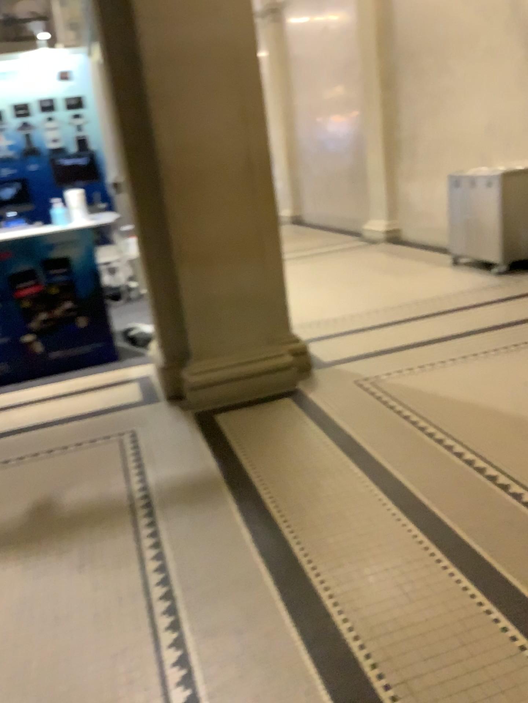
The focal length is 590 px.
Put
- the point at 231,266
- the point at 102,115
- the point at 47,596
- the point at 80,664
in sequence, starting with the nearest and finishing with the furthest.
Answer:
1. the point at 80,664
2. the point at 47,596
3. the point at 102,115
4. the point at 231,266

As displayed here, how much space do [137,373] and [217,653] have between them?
282 cm

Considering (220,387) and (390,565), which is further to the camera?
(220,387)

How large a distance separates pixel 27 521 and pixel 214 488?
0.86m

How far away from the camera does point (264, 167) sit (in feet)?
12.0

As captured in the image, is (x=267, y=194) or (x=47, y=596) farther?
(x=267, y=194)

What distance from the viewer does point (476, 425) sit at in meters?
3.09

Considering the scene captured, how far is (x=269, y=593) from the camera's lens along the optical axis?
2.07m

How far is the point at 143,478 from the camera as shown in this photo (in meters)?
2.95

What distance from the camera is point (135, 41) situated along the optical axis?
3.18 meters

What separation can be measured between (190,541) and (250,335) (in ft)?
5.47

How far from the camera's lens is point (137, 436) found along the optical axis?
3420 mm

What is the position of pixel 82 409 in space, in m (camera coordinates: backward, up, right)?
(-3.95, -0.44, -1.20)

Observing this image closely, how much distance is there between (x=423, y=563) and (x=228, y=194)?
2.34 metres

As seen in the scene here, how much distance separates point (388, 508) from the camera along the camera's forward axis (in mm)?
2461

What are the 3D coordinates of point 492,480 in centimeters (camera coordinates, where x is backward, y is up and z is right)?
(-259, -60, 100)

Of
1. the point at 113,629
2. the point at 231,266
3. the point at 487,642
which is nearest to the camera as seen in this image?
the point at 487,642

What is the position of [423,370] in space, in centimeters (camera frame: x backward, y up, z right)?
(-387, -18, 105)

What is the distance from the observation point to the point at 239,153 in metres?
3.59

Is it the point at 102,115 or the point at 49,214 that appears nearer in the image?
the point at 102,115

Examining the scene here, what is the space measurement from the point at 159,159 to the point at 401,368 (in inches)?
79.6

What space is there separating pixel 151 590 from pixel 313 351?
2506 millimetres

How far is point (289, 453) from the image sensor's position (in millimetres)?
3023
